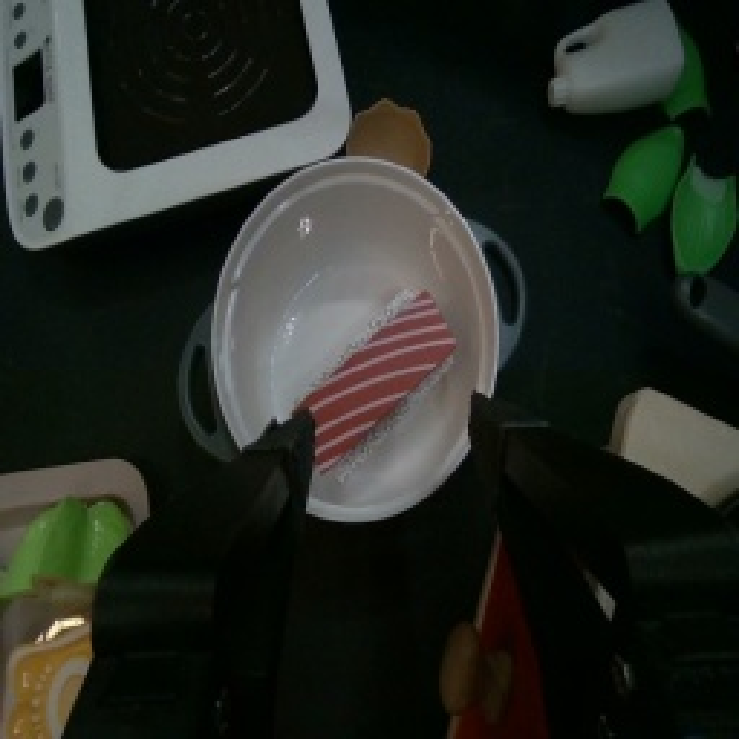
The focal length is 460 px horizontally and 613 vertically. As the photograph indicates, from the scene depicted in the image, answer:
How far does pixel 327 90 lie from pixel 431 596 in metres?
0.20

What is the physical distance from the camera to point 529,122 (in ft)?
0.83

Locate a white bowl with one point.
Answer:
(353, 324)

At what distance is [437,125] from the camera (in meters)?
0.25

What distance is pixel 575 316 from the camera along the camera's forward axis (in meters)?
0.23

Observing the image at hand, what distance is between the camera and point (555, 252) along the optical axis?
0.768ft

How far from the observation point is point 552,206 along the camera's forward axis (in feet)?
0.79

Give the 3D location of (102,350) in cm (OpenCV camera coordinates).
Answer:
(-13.7, -0.8, 23.1)

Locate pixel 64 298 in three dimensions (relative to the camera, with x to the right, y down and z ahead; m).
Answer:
(-0.161, -0.029, 0.238)

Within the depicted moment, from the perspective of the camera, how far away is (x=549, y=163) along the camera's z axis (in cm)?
24.7

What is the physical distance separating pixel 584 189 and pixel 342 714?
0.23m

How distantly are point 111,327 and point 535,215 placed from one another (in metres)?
0.23

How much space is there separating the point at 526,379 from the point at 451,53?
0.15 metres

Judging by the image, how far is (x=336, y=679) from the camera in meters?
0.20

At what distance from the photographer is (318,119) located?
232 millimetres
